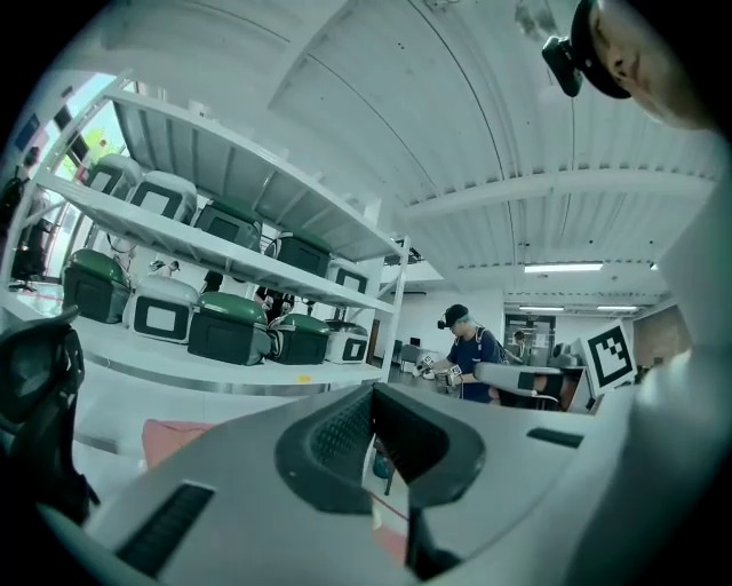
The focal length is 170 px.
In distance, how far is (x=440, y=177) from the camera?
1579mm

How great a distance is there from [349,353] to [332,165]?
1675 mm

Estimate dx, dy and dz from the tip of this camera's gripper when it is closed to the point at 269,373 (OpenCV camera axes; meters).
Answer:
(-0.396, 0.252, 0.472)

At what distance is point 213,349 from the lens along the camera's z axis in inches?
19.96

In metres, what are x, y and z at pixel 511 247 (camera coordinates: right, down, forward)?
(2.380, -0.794, 2.349)

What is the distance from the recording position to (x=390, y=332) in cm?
115.5

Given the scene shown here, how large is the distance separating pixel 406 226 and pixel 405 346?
305.2 cm

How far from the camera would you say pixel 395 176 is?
1721 millimetres

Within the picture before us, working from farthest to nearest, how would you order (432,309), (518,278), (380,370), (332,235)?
1. (432,309)
2. (518,278)
3. (332,235)
4. (380,370)

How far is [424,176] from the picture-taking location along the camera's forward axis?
162.8 cm

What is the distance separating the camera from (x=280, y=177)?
0.686 meters

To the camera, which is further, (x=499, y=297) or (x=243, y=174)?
(x=499, y=297)

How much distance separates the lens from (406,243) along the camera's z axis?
1.272 metres

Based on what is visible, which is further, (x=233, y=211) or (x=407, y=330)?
(x=407, y=330)

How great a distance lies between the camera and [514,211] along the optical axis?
166.1cm

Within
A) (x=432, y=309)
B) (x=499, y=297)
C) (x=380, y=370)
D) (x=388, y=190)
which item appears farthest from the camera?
(x=432, y=309)

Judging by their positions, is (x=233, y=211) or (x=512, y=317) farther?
(x=512, y=317)

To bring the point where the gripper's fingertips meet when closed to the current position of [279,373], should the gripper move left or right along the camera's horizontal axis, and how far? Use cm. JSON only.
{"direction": "left", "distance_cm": 36.8}

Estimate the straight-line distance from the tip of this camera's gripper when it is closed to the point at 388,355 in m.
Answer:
1.081

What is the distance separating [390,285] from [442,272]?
2.568 meters

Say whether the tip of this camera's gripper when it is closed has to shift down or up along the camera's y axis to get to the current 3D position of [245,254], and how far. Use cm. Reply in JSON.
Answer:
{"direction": "up", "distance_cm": 19.7}

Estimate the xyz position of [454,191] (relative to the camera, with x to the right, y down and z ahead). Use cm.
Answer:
(98.8, -120.1, 170.5)

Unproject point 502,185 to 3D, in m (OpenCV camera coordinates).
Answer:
(1.350, -1.108, 1.313)

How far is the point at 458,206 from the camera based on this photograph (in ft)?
5.545

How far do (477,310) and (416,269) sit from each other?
199.9cm

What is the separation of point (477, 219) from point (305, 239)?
7.581 ft

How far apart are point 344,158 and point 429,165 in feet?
2.851
